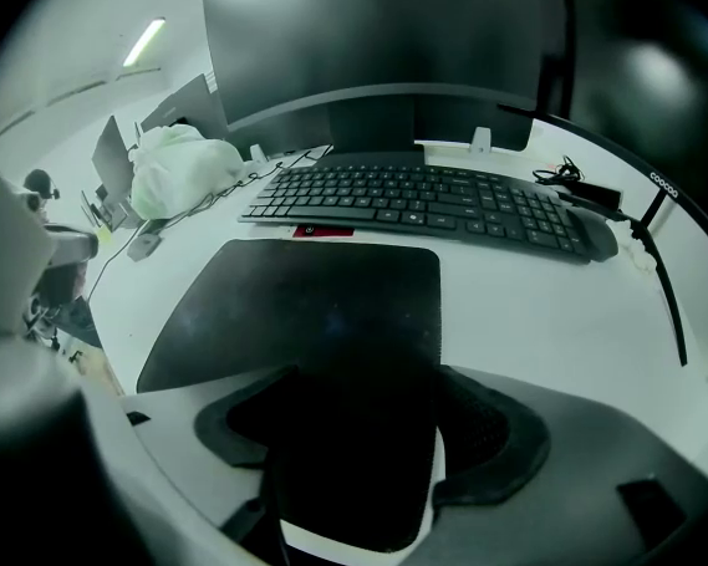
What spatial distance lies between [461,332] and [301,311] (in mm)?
117

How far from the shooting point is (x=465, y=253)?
0.150 m

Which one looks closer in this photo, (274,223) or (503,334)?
(503,334)

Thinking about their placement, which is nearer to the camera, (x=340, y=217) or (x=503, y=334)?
(x=503, y=334)

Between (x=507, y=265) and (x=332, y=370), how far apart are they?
165 mm

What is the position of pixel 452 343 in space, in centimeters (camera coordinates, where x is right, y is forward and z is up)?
(6.4, 11.2, -4.1)

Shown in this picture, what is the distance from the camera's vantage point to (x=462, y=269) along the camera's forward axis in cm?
14.3

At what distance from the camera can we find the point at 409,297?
0.440 feet

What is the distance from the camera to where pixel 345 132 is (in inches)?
12.49

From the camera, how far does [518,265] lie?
132mm

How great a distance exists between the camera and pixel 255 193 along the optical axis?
1.056 feet

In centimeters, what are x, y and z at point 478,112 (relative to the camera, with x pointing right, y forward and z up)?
(24.6, 24.8, 34.5)

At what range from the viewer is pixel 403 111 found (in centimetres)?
25.9

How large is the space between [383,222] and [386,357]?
0.122 m

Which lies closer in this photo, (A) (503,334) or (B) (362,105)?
(A) (503,334)

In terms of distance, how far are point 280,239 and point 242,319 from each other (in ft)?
0.314

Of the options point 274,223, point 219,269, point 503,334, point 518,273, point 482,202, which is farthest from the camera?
point 274,223

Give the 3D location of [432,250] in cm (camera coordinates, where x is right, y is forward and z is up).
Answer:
(7.1, 15.9, 2.9)

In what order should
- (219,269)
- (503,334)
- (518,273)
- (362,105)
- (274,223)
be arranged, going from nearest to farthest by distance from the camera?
(503,334), (518,273), (219,269), (274,223), (362,105)

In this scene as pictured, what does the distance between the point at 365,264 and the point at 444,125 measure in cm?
38.7

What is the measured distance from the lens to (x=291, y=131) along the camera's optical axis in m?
0.400

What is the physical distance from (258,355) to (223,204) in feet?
1.154

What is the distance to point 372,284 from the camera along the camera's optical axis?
14.7 centimetres
